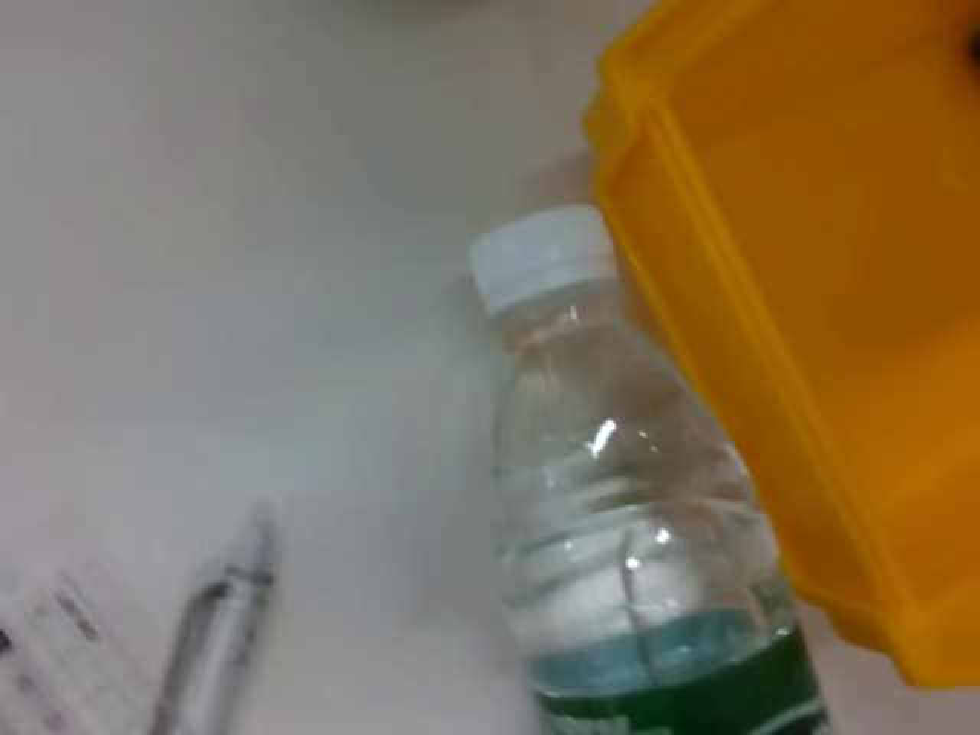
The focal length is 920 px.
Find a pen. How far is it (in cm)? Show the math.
Pixel: (222, 619)
Endpoints: (185, 616), (256, 637)
Apparent size = √((256 - 185)² + (637 - 616)²) = 74 px
Actual size ≈ 1.7 cm
Depth = focal length · actual size / apparent size = 920 · 1.7 / 74 = 21.1 cm
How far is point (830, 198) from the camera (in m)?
0.258
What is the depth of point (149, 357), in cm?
21.8
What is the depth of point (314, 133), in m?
0.233
